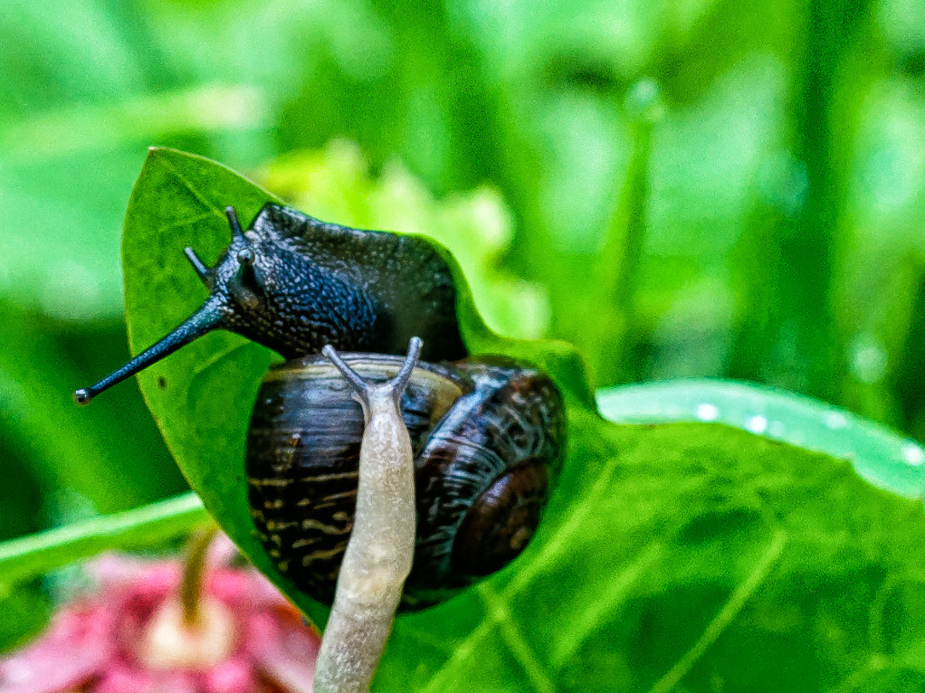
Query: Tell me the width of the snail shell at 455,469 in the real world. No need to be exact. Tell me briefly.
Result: roughly 2 cm
